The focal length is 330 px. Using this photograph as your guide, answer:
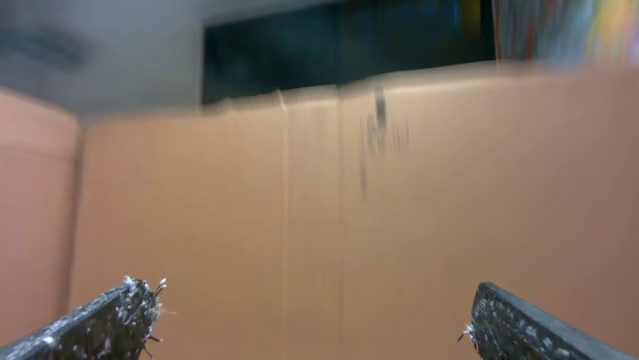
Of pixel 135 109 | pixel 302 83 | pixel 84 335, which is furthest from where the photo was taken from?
pixel 135 109

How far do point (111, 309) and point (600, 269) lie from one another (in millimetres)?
769

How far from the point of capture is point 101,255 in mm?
944

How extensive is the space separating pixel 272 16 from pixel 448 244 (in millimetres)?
2850

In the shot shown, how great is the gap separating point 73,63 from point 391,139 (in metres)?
3.90

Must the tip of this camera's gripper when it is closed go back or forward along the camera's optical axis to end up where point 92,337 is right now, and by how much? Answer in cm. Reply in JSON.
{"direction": "back", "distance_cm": 2.8}

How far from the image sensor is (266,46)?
291.8cm

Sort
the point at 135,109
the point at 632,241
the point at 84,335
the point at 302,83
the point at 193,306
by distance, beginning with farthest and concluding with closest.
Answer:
the point at 135,109 → the point at 302,83 → the point at 193,306 → the point at 632,241 → the point at 84,335

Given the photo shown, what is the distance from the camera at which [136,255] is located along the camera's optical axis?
90.5 cm

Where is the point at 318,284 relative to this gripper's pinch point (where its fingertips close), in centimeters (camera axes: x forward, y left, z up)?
(64.5, -0.4, -20.7)

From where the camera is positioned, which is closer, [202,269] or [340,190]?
[340,190]

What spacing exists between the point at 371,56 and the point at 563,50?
1639 mm

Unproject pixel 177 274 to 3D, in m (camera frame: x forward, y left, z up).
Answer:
(0.857, 0.370, -0.255)

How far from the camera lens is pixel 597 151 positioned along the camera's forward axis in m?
0.59

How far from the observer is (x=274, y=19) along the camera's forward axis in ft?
9.56

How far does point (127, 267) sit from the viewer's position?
0.91m

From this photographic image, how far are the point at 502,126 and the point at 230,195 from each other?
0.64m

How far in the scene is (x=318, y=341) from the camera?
0.73m

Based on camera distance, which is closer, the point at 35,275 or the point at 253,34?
the point at 35,275

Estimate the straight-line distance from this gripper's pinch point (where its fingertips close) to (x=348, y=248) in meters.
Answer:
0.65

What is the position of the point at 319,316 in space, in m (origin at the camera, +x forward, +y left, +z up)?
(0.731, -0.006, -0.312)

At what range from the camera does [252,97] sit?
2922mm

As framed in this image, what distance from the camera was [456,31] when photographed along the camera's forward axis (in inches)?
96.22

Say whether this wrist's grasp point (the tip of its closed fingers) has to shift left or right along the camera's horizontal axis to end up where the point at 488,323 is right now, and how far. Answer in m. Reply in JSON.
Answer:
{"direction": "right", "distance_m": 0.046}

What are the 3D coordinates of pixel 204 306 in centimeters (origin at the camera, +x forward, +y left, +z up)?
(82.3, 28.7, -32.7)

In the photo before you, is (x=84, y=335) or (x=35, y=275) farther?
(x=35, y=275)

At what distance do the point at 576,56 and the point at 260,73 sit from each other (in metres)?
2.37
